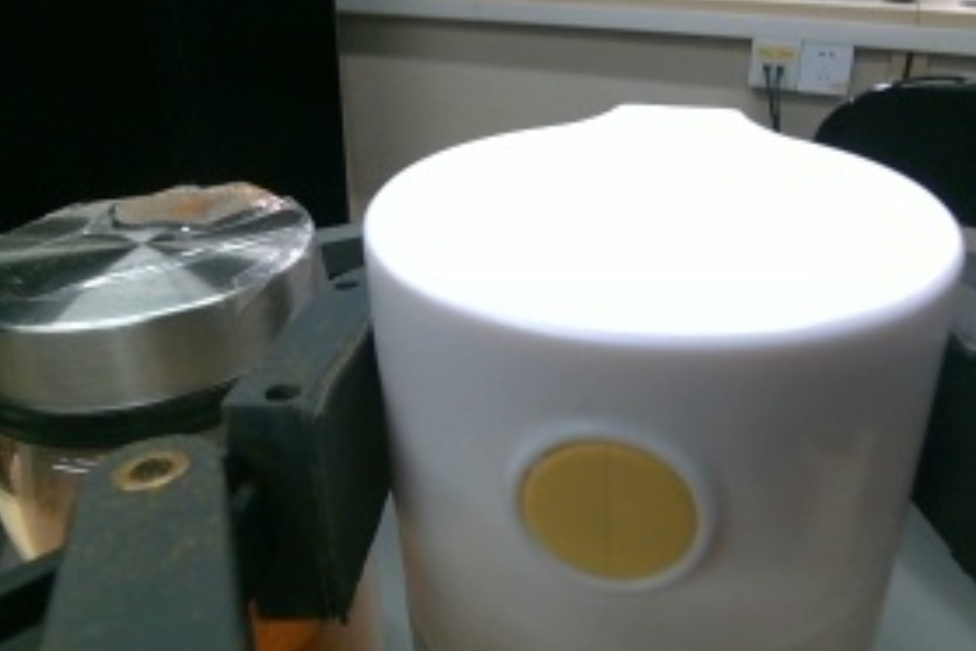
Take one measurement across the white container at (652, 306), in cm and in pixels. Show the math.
Real size ≈ 5.3 cm
Edges: (386, 397), (932, 397)
Apparent size = 932 - 386 = 546 px
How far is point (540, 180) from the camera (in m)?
0.085
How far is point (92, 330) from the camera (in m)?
0.124
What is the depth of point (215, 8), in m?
1.338
